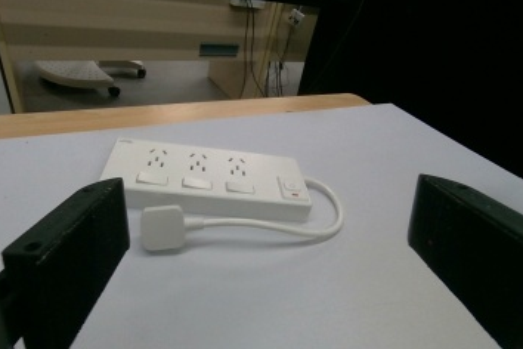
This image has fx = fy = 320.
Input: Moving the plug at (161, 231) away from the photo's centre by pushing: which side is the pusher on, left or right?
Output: Right.
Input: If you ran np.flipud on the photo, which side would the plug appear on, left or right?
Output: Left.
